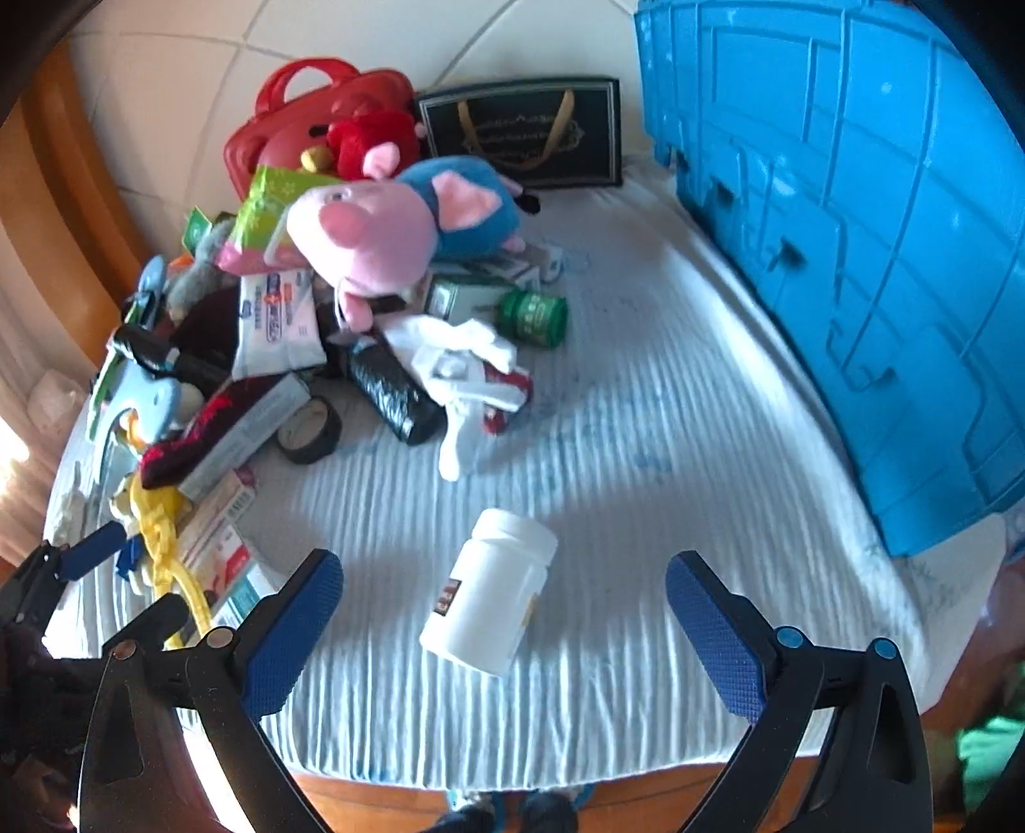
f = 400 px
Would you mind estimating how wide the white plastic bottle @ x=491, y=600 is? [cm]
4 centimetres
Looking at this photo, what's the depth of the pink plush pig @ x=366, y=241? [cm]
22 centimetres
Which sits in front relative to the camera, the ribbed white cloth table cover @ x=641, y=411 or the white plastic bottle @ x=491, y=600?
The white plastic bottle
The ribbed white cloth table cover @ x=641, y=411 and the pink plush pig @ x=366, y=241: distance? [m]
0.22 metres
